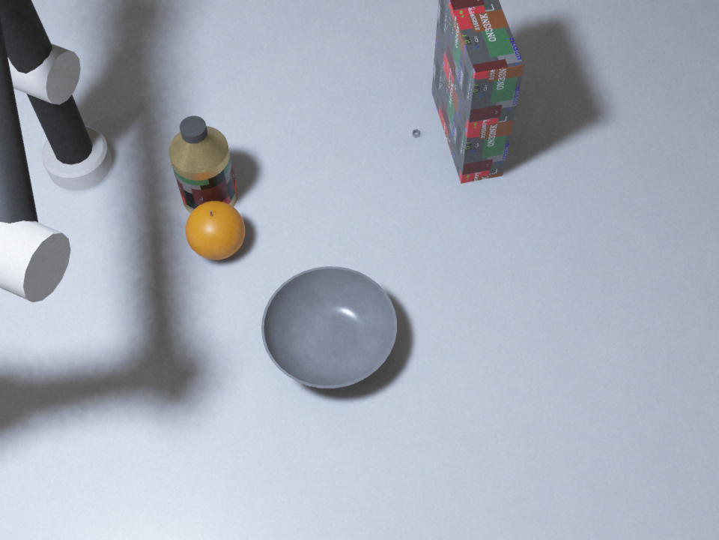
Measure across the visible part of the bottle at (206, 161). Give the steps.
Physical size: about 6.7 cm
Edge pixels: (173, 169), (230, 157)
Apparent size = sqrt((230 - 173)^2 + (169 - 157)^2) = 58 px
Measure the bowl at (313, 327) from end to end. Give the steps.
Physical size: about 15.1 cm
Edge pixels: (261, 327), (396, 327)
Apparent size = 396 - 261 = 135 px
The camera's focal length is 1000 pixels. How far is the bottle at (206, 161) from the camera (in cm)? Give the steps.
Distance from the camera = focal length * physical size / apparent size = 1000 * 6.7 / 58 = 115.5 cm
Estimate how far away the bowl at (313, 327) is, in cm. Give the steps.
Distance from the camera = focal length * physical size / apparent size = 1000 * 15.1 / 135 = 111.9 cm
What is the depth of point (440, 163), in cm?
128.0
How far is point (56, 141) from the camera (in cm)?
120.4
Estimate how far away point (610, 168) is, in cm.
127.4
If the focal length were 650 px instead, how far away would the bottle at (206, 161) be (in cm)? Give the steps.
Distance from the camera = focal length * physical size / apparent size = 650 * 6.7 / 58 = 75.1 cm
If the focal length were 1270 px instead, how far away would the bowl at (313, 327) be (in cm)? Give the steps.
Distance from the camera = focal length * physical size / apparent size = 1270 * 15.1 / 135 = 142.1 cm
